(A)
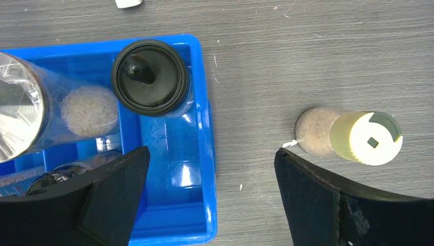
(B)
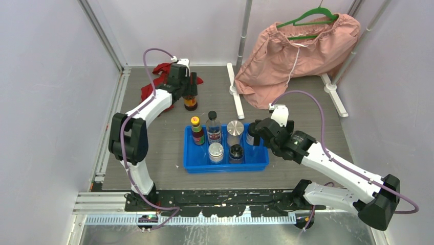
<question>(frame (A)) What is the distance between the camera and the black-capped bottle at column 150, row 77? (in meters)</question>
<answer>approx. 0.158 metres</answer>
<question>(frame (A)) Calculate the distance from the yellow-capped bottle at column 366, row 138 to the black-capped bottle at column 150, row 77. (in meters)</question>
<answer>approx. 0.184 metres</answer>
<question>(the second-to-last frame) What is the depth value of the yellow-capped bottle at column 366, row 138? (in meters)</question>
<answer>approx. 0.188 metres</answer>
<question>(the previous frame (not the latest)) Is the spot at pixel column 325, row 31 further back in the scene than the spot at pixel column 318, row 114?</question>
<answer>yes</answer>
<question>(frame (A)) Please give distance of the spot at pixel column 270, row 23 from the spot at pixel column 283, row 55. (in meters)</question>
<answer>approx. 0.047 metres</answer>
